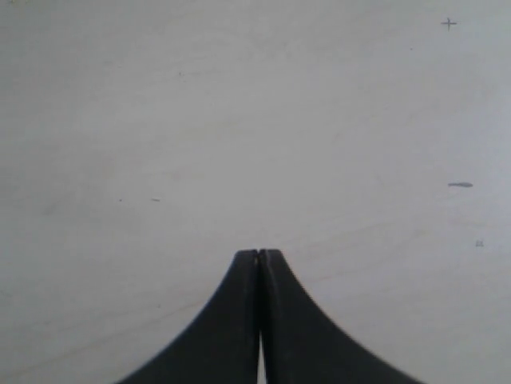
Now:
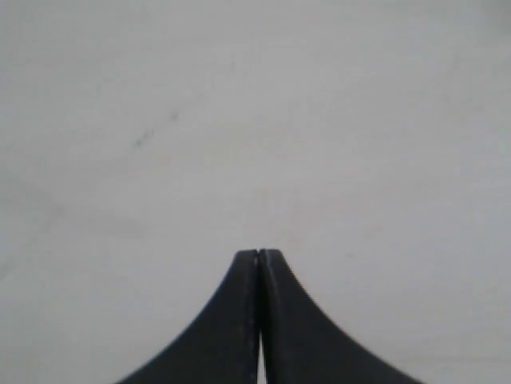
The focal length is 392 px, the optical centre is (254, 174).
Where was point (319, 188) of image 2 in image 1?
[124, 137]
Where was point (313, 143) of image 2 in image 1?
[115, 87]
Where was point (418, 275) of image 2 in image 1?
[229, 216]
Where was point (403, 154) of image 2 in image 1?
[213, 94]
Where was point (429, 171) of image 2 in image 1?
[238, 110]
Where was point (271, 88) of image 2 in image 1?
[62, 24]
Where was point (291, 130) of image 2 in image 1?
[88, 74]
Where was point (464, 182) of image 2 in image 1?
[271, 118]
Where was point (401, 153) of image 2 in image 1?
[210, 93]
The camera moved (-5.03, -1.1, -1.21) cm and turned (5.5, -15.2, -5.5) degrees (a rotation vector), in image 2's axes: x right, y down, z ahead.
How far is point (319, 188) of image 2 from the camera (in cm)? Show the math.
Match in image 1: (124, 137)
Lens distortion: small
With the camera's turn undone = (124, 137) rotated by (-5.5, 15.2, 5.5) degrees = (235, 169)
Disparity in x = 235 - 319 = -84 px
Pixels from centre = 235 - 254 = -19 px
Depth = (focal length * move right - pixels from centre * move ahead) / disparity = (392 * (-5.03) - (-19) * (-1.21)) / (-84) = (-1971.76 - 22.99) / (-84) = -1994.75 / (-84) = 23.7 cm
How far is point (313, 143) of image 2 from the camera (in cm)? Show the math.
Match in image 1: (115, 87)
Lens distortion: small
With the camera's turn undone = (115, 87) rotated by (-5.5, 15.2, 5.5) degrees = (232, 122)
Disparity in x = 232 - 313 = -81 px
Pixels from centre = 232 - 254 = -22 px
Depth = (focal length * move right - pixels from centre * move ahead) / disparity = (392 * (-5.03) - (-22) * (-1.21)) / (-81) = (-1971.76 - 26.62) / (-81) = -1998.38 / (-81) = 24.7 cm
